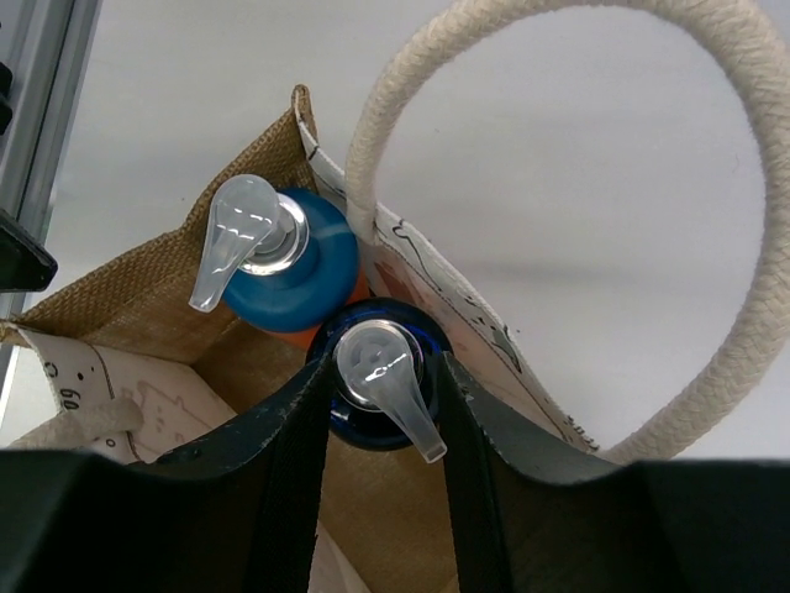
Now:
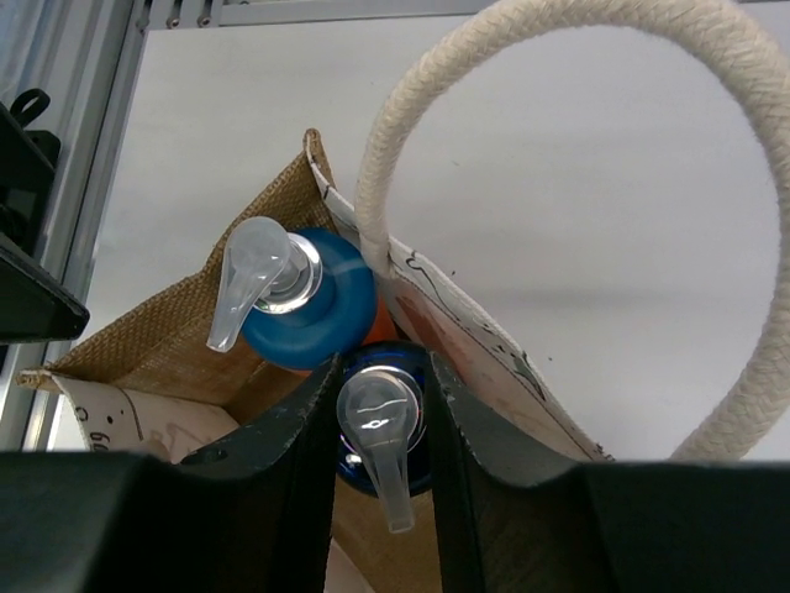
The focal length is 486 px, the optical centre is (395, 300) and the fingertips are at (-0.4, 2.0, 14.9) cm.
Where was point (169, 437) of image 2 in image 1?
[140, 396]
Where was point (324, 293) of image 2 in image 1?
[307, 256]
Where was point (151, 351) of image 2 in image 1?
[123, 307]
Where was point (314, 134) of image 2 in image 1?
[303, 90]
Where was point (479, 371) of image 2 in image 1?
[455, 340]
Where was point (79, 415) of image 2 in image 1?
[49, 371]
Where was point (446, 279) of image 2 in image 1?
[433, 250]
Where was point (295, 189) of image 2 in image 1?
[280, 148]
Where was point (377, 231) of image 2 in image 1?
[366, 197]
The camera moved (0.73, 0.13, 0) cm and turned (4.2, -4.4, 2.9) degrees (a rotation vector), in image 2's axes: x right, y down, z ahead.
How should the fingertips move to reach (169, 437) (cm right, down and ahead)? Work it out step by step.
In image 1: (140, 396)
Lens distortion: small
With the camera's turn undone = (140, 396) rotated by (-4.2, 4.4, -2.9) degrees = (188, 441)
Disparity in x = 188 - 169 = 19 px
Pixels from centre = 188 - 395 = -207 px
Depth = (focal length × move right - pixels from centre × move ahead) / disparity = (486 × 0.73 - (-207) × 0) / 19 = (354.78 - 0) / 19 = 354.78 / 19 = 18.7 cm
Right of the camera = (x - centre x) × depth / focal length = (169 - 395) × 18.7 / 486 = -8.7 cm
Down from the camera = (y - centre y) × depth / focal length = (437 - 300) × 18.7 / 486 = 5.3 cm
Offset = (right, down, depth) - fingertips = (-8.7, 5.3, 18.7) - (-0.4, 2.0, 14.9) = (-8.3, 3.3, 3.8) cm
Between the fingers? no
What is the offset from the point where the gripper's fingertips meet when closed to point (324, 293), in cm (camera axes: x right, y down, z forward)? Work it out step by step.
In image 1: (307, 256)
Lens distortion: small
With the camera's turn undone = (307, 256) rotated by (-4.2, 4.4, -2.9) degrees = (344, 296)
Disparity in x = 344 - 324 = 20 px
Pixels from centre = 344 - 395 = -51 px
Depth = (focal length × move right - pixels from centre × move ahead) / disparity = (486 × 0.73 - (-51) × 0) / 20 = (354.78 - 0) / 20 = 354.78 / 20 = 17.7 cm
Right of the camera = (x - centre x) × depth / focal length = (324 - 395) × 17.7 / 486 = -2.6 cm
Down from the camera = (y - centre y) × depth / focal length = (293 - 300) × 17.7 / 486 = -0.3 cm
Offset = (right, down, depth) - fingertips = (-2.6, -0.3, 17.7) - (-0.4, 2.0, 14.9) = (-2.2, -2.3, 2.8) cm
Between the fingers? no
